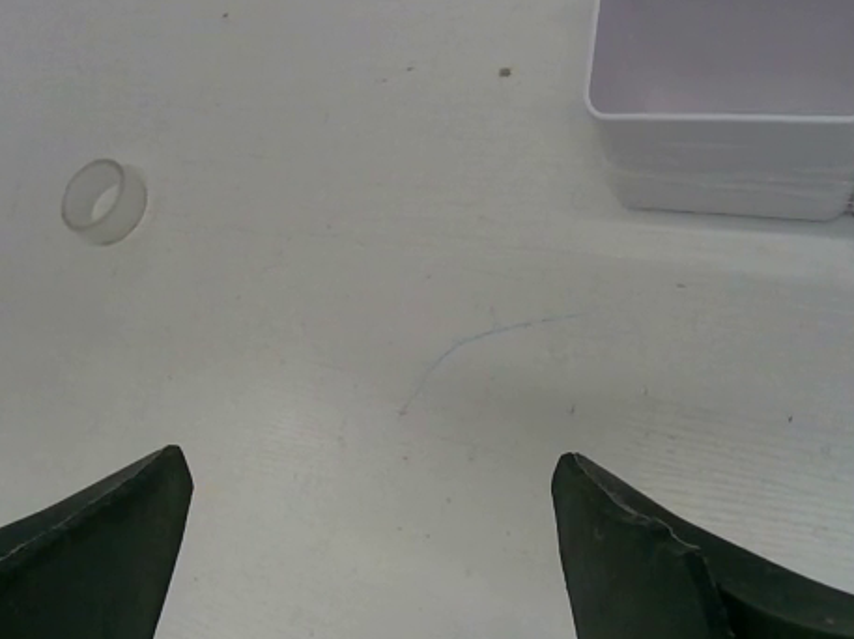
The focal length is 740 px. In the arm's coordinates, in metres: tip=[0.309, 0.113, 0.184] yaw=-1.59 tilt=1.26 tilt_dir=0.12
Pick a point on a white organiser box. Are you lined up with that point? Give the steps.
White organiser box: at (742, 64)
Going straight down, the gripper lands at: (551, 561)
Gap right in the picture ≈ 0.095 m
Gap up in the picture ≈ 0.178 m
Picture right, in the arm's axes = (cos(yaw), sin(yaw)) = (cos(-1.59), sin(-1.59)) = (-0.019, -1.000)
Picture up, in the arm's axes = (-sin(yaw), cos(yaw)) = (1.000, -0.019)
Move = gap right × picture right + gap up × picture up = 0.095 × (-0.019, -1.000) + 0.178 × (1.000, -0.019) = (0.176, -0.098) m
Target = tip + move = (0.309, 0.113) + (0.176, -0.098) = (0.485, 0.015) m
Length of the move = √(0.176² + (-0.098)²) = 0.201 m
Lined up (within 0.02 m)? 0.201 ≥ 0.02, so no
